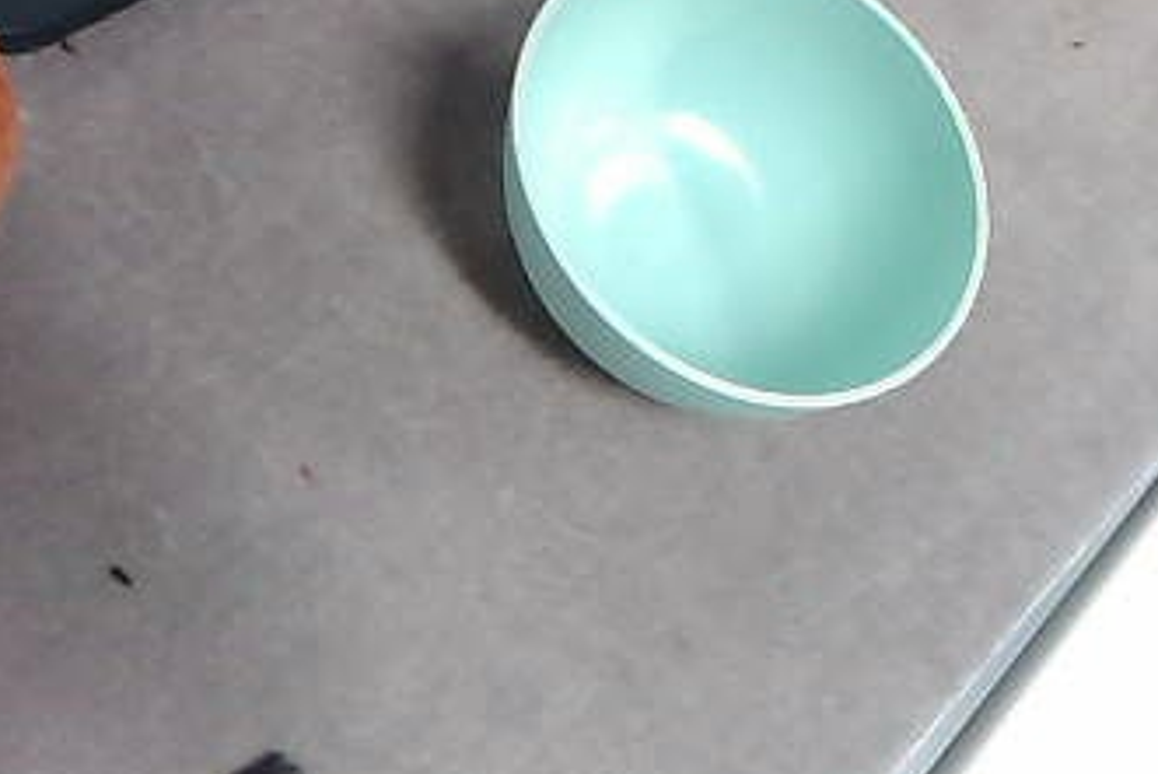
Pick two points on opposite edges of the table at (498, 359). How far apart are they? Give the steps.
Physical size ≈ 25.6 cm
Edges: (102, 25), (929, 722)
Size in pixels = sqrt((929 - 102)^2 + (722 - 25)^2) = 1082 px
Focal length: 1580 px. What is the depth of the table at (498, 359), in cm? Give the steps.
Depth = focal length * physical size / size in pixels = 1580 * 25.6 / 1082 = 37.4 cm
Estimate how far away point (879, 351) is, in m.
0.385
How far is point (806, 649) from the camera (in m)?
0.391
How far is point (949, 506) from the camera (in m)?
0.423
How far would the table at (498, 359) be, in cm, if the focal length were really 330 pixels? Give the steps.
Depth = focal length * physical size / size in pixels = 330 * 25.6 / 1082 = 7.8 cm
